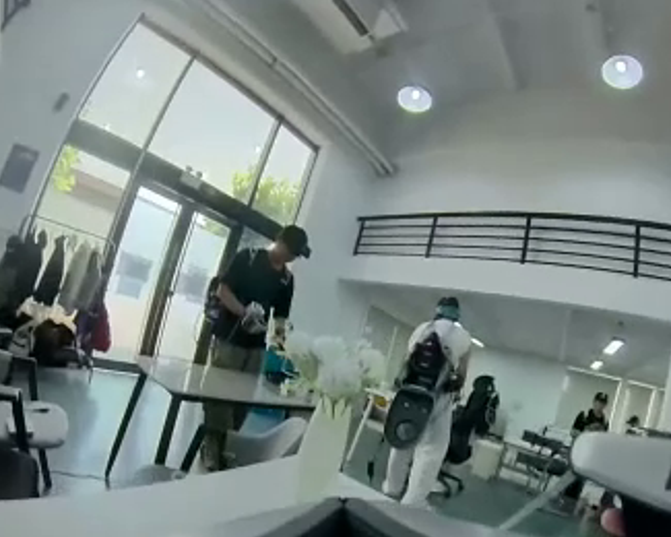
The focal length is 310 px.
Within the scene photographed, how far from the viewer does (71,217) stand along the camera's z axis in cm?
298.0

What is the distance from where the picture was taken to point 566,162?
13.555ft

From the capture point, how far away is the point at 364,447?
3.085m

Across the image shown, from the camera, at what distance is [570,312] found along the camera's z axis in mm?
3766

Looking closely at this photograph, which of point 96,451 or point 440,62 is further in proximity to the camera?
point 440,62

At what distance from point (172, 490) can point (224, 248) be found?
14.272 feet

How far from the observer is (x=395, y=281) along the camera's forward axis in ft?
16.645

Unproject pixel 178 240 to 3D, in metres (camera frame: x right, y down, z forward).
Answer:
(-2.074, -0.434, 3.990)

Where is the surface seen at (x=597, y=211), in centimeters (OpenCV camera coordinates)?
(353.7, -95.5, 364.4)

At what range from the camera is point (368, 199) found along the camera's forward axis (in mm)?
6343

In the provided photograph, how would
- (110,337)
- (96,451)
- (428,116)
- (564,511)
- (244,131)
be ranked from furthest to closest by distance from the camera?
(428,116)
(244,131)
(110,337)
(564,511)
(96,451)

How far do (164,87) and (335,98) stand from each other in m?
2.740

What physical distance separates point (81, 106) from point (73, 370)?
9.865 feet

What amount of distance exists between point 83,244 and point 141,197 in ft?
3.287

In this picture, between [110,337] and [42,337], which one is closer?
[42,337]

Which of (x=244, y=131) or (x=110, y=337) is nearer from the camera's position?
(x=110, y=337)

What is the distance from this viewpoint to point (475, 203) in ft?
15.836

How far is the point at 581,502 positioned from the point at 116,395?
5324mm

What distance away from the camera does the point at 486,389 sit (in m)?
2.409

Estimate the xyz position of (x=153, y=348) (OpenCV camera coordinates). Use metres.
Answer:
(-2.389, 0.950, 3.650)

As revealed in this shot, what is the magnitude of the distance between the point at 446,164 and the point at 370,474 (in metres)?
5.073

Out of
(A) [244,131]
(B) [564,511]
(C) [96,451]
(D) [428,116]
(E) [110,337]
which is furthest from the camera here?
(D) [428,116]

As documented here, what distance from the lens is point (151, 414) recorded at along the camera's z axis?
2.438m
